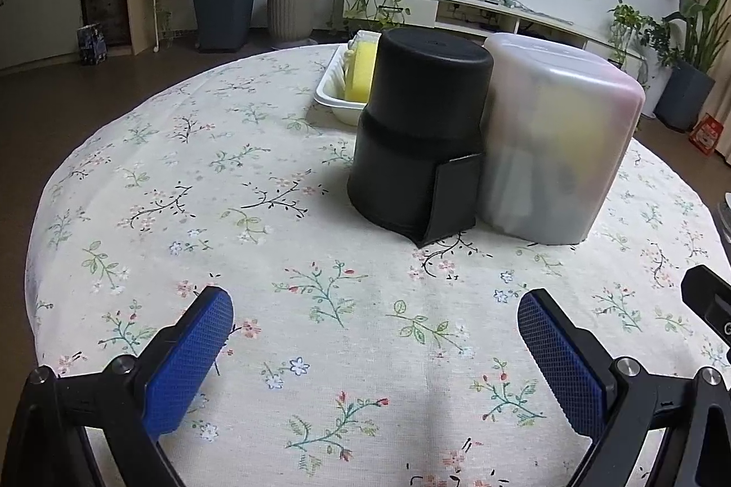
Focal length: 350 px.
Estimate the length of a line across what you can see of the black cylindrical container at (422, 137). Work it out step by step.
True size ≈ 7.6 cm
Edges: (358, 129), (482, 144)
Apparent size = √((482 − 358)² + (144 − 129)²) = 125 px
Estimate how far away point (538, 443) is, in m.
0.12
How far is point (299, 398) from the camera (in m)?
0.14
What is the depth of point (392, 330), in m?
0.17
